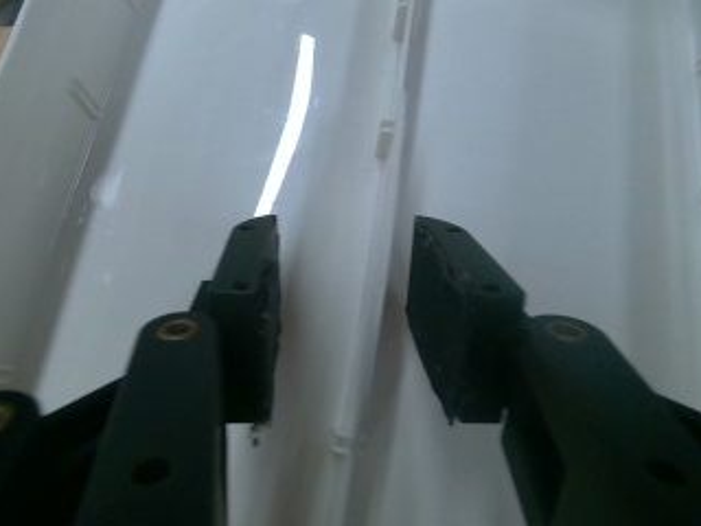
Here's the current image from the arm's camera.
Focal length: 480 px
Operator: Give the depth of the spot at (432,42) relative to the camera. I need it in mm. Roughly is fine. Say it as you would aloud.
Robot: one hundred eighty-seven millimetres
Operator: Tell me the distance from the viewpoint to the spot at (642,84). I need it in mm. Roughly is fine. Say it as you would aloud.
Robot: one hundred eighty-six millimetres
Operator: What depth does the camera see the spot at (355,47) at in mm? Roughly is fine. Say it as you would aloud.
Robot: one hundred eighty-six millimetres
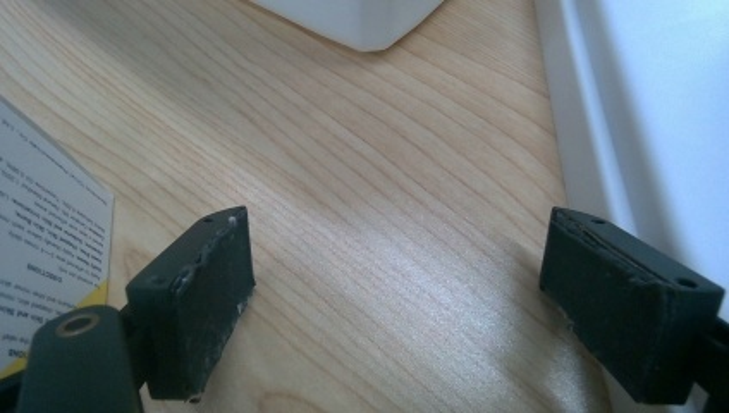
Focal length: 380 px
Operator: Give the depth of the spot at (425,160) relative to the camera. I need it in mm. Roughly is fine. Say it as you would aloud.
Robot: one hundred twenty-three millimetres
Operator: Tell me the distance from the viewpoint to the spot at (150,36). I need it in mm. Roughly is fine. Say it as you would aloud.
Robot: one hundred fifty-four millimetres
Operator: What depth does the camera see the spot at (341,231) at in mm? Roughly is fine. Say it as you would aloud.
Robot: one hundred eleven millimetres
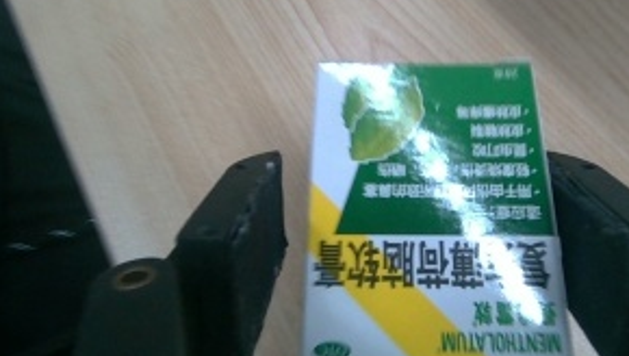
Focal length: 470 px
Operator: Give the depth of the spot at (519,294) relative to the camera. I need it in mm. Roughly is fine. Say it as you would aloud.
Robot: seventy-one millimetres
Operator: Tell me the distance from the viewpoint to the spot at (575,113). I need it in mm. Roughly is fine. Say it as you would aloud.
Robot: one hundred thirty-six millimetres
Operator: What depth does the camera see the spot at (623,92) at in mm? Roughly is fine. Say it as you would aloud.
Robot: one hundred thirty-six millimetres
